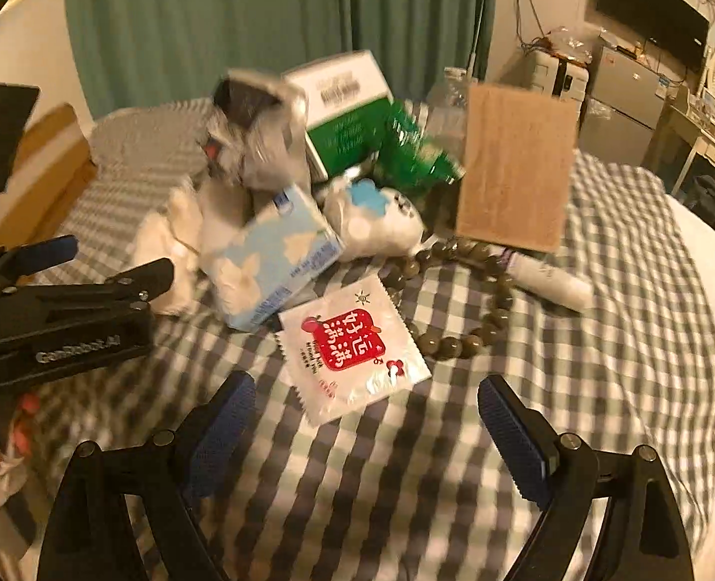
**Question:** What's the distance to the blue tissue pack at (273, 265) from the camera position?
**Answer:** 14.6 centimetres

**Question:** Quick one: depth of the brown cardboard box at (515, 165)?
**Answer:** 15.6 centimetres

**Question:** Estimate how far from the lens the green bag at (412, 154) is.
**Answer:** 17.1 centimetres

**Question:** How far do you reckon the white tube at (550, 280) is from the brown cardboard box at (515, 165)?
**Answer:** 7.2 centimetres

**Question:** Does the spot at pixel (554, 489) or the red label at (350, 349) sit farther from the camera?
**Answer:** the red label at (350, 349)

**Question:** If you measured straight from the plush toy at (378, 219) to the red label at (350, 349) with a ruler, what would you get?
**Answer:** 6.8 centimetres

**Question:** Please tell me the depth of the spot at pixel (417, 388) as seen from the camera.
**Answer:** 14.1 centimetres

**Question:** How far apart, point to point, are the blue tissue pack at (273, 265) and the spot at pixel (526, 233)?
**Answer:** 15.0 centimetres

